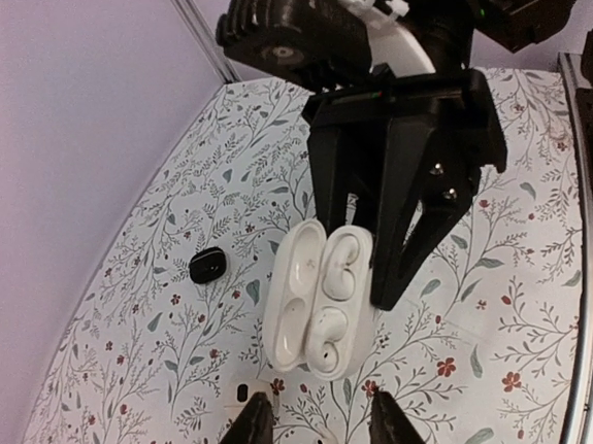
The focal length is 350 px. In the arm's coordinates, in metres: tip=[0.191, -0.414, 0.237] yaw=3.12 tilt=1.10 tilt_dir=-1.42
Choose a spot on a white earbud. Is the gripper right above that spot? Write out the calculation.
White earbud: pixel (338, 283)
Spot straight below the gripper: (404, 431)
Offset right in the picture ~ 0.000 m
Offset up in the picture ~ 0.051 m
Picture right, in the arm's axes = (cos(yaw), sin(yaw)) = (cos(3.12), sin(3.12)) = (-1.000, 0.022)
Picture up, in the arm's axes = (-sin(yaw), cos(yaw)) = (-0.022, -1.000)
Move = offset right * picture right + offset up * picture up = 0.000 * (-1.000, 0.022) + 0.051 * (-0.022, -1.000) = (-0.001, -0.051) m
Target = tip + move = (0.191, -0.414) + (-0.001, -0.051) = (0.190, -0.465) m
Length of the move = sqrt((-0.001)**2 + (-0.051)**2) = 0.051 m
Lined up (within 0.02 m)? 0.051 >= 0.02, so no
